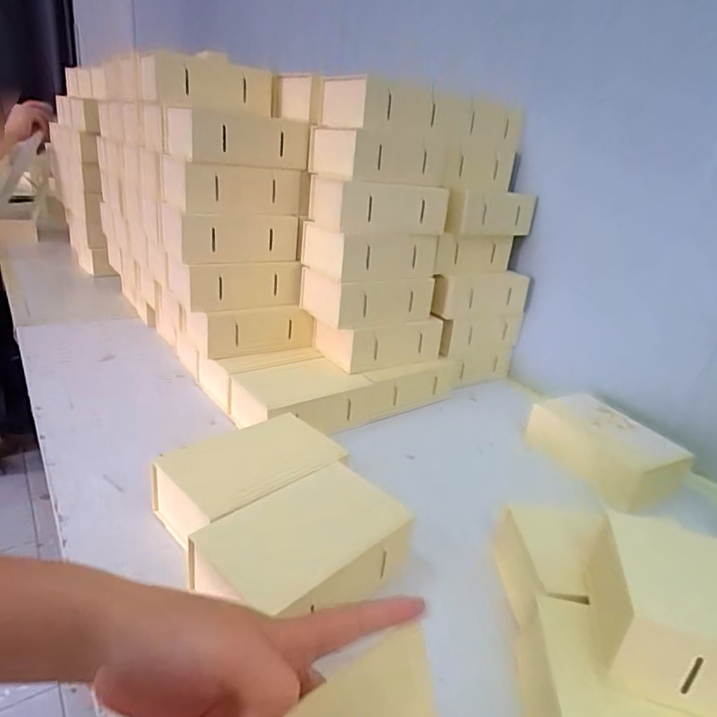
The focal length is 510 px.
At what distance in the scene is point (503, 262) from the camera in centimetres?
80.8

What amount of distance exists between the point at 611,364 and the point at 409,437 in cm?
34.7

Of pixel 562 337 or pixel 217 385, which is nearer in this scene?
pixel 217 385

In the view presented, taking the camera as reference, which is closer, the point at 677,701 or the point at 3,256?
the point at 677,701

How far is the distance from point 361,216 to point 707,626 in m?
0.513

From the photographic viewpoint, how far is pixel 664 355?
2.349ft

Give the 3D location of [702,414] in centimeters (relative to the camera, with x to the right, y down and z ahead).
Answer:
(45.4, 7.3, 67.4)

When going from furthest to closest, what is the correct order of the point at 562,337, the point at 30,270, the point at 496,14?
the point at 30,270
the point at 562,337
the point at 496,14

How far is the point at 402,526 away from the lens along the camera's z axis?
432 mm

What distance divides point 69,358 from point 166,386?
0.543 ft

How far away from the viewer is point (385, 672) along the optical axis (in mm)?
262

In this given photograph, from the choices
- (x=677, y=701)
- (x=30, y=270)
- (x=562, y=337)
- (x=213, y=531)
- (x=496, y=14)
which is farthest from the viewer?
(x=30, y=270)

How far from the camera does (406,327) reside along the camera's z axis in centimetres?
72.6

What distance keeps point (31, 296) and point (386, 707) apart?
3.837 feet

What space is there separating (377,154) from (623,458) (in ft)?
1.565

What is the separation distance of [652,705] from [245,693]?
25.7 centimetres

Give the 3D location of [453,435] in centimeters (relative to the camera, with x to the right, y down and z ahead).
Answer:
(12.5, 10.1, 67.3)

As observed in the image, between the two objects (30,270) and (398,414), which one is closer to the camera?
(398,414)

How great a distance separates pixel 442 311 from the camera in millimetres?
764

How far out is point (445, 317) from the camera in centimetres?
77.1

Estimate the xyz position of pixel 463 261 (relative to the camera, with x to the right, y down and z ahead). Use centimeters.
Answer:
(15.7, -14.6, 76.5)

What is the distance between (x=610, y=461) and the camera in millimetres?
594

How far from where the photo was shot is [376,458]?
0.634 m
